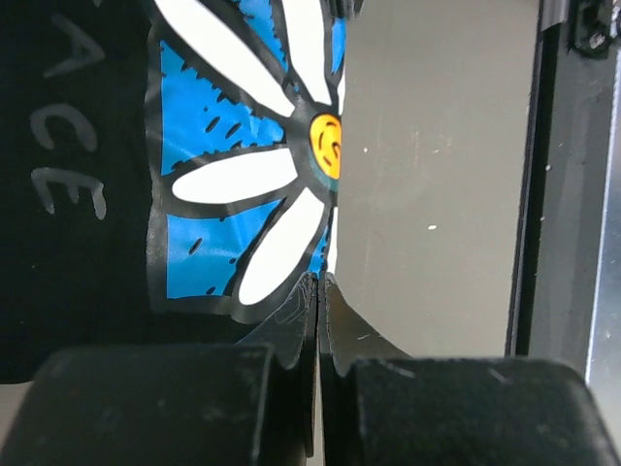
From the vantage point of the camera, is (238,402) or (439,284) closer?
(238,402)

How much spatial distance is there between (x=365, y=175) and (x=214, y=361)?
0.25m

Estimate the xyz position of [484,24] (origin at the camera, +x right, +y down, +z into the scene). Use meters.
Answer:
(0.151, -0.186, 0.334)

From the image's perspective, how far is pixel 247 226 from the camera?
0.19 metres

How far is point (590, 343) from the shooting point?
1.472ft

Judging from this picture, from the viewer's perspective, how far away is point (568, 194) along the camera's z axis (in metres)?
0.41

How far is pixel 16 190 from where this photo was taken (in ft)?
0.50

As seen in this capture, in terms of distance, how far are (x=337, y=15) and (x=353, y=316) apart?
19.2 centimetres

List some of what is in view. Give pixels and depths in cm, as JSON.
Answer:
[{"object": "t-shirt", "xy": [233, 184], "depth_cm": 18.8}]

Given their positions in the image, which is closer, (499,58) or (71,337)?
(71,337)

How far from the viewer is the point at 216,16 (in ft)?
0.60

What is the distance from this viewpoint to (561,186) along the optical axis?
40.6cm

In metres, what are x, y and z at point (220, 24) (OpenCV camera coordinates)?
(-0.046, -0.102, 0.184)

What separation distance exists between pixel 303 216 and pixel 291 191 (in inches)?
0.59

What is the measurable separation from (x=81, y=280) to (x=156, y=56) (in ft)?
0.34

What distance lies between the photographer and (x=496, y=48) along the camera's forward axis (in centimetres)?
34.4

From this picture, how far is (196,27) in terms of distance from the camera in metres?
0.18

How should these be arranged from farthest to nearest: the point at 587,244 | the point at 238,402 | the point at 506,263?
the point at 587,244
the point at 506,263
the point at 238,402
